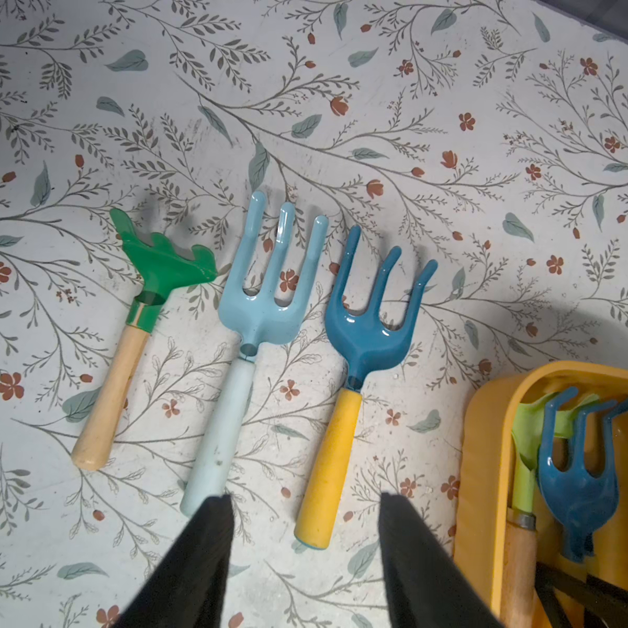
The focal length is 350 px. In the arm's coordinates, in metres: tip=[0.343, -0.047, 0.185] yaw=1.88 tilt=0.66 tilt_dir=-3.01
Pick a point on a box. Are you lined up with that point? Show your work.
Box: at (484, 435)
Spot straight below the gripper: (270, 430)
Error right in the image: about 0.148 m
Error up in the image: about -0.001 m
Image right, in the arm's axes = (cos(yaw), sin(yaw)) = (cos(1.88), sin(1.88)) = (-0.304, 0.953)
Image up, in the arm's axes = (-sin(yaw), cos(yaw)) = (-0.953, -0.304)
Move = error right * image right + error up * image up = 0.148 * (-0.304, 0.953) + (-0.001) * (-0.953, -0.304) = (-0.044, 0.141) m
Target = tip + move = (0.343, -0.047) + (-0.044, 0.141) = (0.299, 0.094) m
Length of the move = sqrt((-0.044)^2 + 0.141^2) = 0.148 m
Lined up (within 0.02 m)? 0.148 >= 0.02, so no
